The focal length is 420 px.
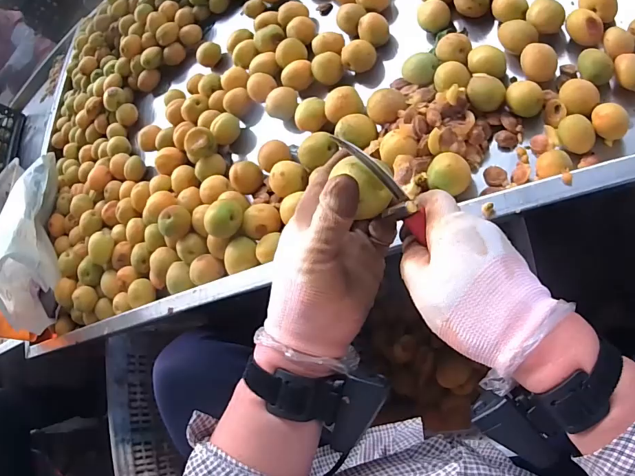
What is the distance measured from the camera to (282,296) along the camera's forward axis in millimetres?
299

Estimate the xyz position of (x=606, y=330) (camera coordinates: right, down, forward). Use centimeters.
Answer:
(49.9, 15.9, 60.1)

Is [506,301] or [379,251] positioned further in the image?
[379,251]

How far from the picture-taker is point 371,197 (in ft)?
0.936

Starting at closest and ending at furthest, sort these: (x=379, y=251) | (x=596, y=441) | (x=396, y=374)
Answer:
1. (x=596, y=441)
2. (x=379, y=251)
3. (x=396, y=374)

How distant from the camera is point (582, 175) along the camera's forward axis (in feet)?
1.080

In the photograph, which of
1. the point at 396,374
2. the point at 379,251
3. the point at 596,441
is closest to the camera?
the point at 596,441

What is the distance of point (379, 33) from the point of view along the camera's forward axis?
20.43 inches

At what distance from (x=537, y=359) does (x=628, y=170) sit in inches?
9.08

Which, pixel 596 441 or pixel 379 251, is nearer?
pixel 596 441

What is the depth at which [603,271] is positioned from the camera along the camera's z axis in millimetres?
599

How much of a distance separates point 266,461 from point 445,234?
8.27 inches

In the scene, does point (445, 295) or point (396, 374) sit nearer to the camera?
point (445, 295)

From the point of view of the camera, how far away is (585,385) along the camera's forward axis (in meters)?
0.193

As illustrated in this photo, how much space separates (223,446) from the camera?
0.293m

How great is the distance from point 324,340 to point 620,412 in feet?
0.670

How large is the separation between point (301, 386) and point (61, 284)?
0.589 metres

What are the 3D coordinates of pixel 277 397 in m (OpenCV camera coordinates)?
(-0.032, 0.115, 0.294)

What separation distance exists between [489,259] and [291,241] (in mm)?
141

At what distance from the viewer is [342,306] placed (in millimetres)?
295

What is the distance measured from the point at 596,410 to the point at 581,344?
4.2 cm

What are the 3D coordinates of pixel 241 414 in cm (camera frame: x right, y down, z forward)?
(-6.0, 13.0, 29.5)

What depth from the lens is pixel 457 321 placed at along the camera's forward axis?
0.776 ft
